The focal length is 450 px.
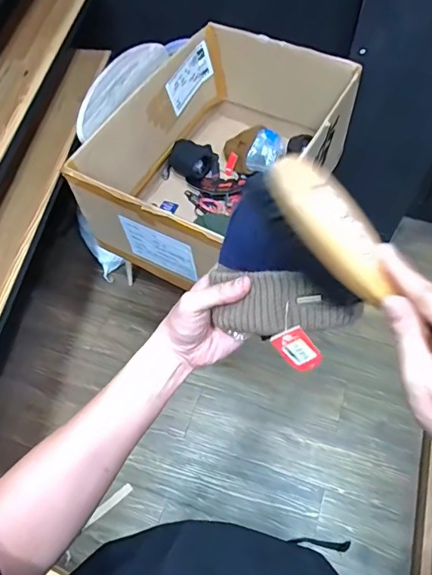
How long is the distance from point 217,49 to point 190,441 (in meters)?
1.270

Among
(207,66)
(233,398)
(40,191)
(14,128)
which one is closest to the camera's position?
(14,128)

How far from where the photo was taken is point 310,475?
1459 mm

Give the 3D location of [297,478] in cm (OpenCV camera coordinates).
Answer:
(26.1, 61.5, 145.2)

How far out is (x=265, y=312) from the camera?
399 millimetres

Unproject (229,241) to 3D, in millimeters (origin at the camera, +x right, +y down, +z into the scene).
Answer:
(13, -44, 425)

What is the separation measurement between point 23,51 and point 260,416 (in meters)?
1.312

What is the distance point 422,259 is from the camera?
1.936m

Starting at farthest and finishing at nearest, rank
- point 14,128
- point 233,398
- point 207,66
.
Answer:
point 233,398 → point 207,66 → point 14,128

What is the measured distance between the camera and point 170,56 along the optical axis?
1.285 meters

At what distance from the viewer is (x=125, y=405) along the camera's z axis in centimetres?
43.8

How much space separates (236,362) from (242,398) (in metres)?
0.126

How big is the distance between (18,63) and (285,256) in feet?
3.639

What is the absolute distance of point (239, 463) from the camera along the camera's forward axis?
4.895ft

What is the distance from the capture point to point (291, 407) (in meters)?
1.576

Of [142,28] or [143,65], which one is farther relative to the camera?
[142,28]

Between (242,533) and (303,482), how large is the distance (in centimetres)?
108.0

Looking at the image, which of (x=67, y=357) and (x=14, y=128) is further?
(x=67, y=357)

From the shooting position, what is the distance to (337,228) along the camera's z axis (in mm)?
305

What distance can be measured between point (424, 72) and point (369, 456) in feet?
3.824

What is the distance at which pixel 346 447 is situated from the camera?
1.493m

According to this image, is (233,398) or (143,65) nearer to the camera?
(143,65)

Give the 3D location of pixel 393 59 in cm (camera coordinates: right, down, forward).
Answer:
(48.1, -62.0, 122.8)
